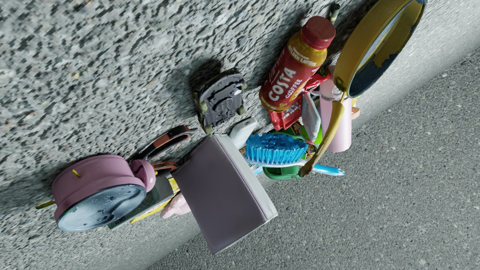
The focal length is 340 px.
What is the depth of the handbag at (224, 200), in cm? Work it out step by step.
Edge pixels: (193, 148), (247, 234)
Physical size parallel to the image plane ≈ 20.3 cm
Apparent size = √((247 - 193)² + (234 - 148)²) = 102 px
Distance from the camera = focal length × physical size / apparent size = 340 × 20.3 / 102 = 67.7 cm
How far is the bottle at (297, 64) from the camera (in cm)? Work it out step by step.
Edge pixels: (327, 19), (267, 109)
Physical size parallel to the image plane ≈ 15.9 cm
Apparent size = √((327 - 267)² + (109 - 19)²) = 108 px
Distance from the camera = focal length × physical size / apparent size = 340 × 15.9 / 108 = 50.1 cm
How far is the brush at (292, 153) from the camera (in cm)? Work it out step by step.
Edge pixels: (244, 157), (342, 169)
Physical size parallel to the image plane ≈ 25.3 cm
Apparent size = √((342 - 244)² + (169 - 157)²) = 99 px
Distance from the camera = focal length × physical size / apparent size = 340 × 25.3 / 99 = 86.9 cm
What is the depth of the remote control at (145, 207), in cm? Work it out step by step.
Edge pixels: (110, 229), (165, 176)
Physical size parallel to the image plane ≈ 14.7 cm
Apparent size = √((165 - 110)² + (229 - 176)²) = 76 px
Distance from the camera = focal length × physical size / apparent size = 340 × 14.7 / 76 = 65.8 cm
